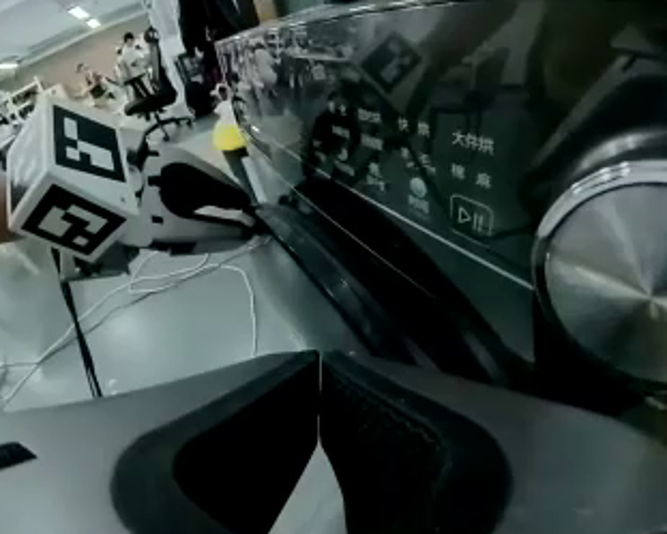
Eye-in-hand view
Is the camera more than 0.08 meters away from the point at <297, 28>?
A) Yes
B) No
A

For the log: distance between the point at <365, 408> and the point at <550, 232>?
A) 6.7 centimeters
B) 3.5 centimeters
A

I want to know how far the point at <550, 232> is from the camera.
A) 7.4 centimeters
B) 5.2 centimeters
A

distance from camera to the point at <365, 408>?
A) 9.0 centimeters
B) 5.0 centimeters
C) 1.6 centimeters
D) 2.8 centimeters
A

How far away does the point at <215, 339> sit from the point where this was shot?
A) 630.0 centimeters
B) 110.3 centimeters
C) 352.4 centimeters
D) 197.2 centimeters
B

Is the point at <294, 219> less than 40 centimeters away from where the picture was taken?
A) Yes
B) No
A

